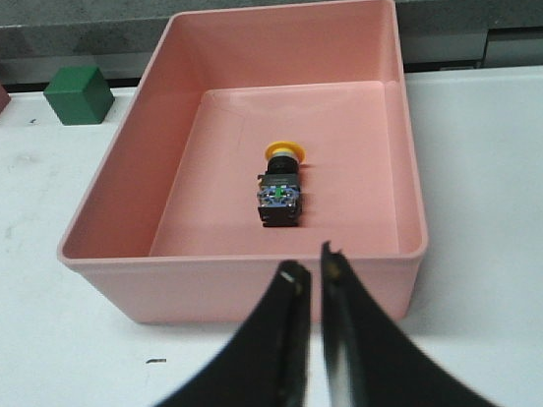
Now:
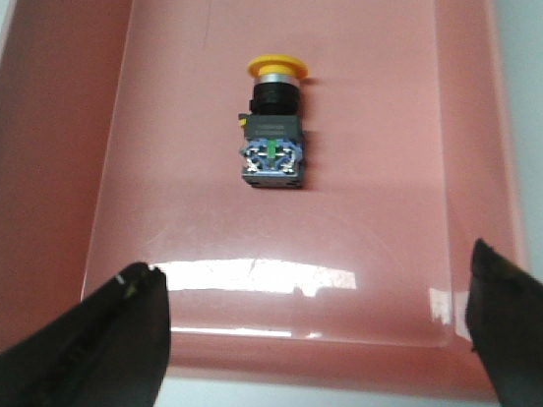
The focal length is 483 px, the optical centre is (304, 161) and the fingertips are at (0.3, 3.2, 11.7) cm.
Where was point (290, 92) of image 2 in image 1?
[292, 163]
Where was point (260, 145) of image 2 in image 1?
[270, 190]
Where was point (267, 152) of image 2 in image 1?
[275, 194]
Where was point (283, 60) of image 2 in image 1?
[288, 143]
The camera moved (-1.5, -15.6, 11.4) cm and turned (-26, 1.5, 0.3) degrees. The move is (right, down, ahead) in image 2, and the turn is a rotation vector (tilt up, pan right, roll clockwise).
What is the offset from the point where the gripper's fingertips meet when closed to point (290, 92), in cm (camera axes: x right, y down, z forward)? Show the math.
Same point in image 1: (292, 163)
Lens distortion: small
Without the rotation = (292, 163) rotated by (26, -1.5, -0.3) degrees = (276, -72)
Parallax in y = -72 − 92 = -164 px
Pixels from centre = -72 − 161 = -233 px
Depth = (focal length × move down − pixels from centre × move ahead) / parallax = (483 × (-15.6) − (-233) × 11.4) / (-164) = (-7534.8 − (-2656.2)) / (-164) = -4878.6 / (-164) = 29.7 cm
Right of the camera = (x − centre x) × depth / focal length = (290 − 304) × 29.7 / 483 = -0.9 cm
Down from the camera = (y − centre y) × depth / focal length = (92 − 161) × 29.7 / 483 = -4.2 cm
Offset = (right, down, depth) − fingertips = (-0.9, -4.2, 29.7) − (0.3, 3.2, 11.7) = (-1.2, -7.4, 18.0) cm
Between the fingers? no
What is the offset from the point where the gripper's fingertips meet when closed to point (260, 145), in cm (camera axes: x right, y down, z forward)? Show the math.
Same point in image 1: (270, 190)
Lens distortion: small
Without the rotation = (270, 190) rotated by (26, -1.5, -0.3) degrees = (253, -40)
Parallax in y = -40 − 145 = -185 px
Pixels from centre = -40 − 161 = -201 px
Depth = (focal length × move down − pixels from centre × move ahead) / parallax = (483 × (-15.6) − (-201) × 11.4) / (-185) = (-7534.8 − (-2291.4)) / (-185) = -5243.4 / (-185) = 28.3 cm
Right of the camera = (x − centre x) × depth / focal length = (260 − 304) × 28.3 / 483 = -2.6 cm
Down from the camera = (y − centre y) × depth / focal length = (145 − 161) × 28.3 / 483 = -0.9 cm
Offset = (right, down, depth) − fingertips = (-2.6, -0.9, 28.3) − (0.3, 3.2, 11.7) = (-2.9, -4.1, 16.6) cm
Between the fingers? no
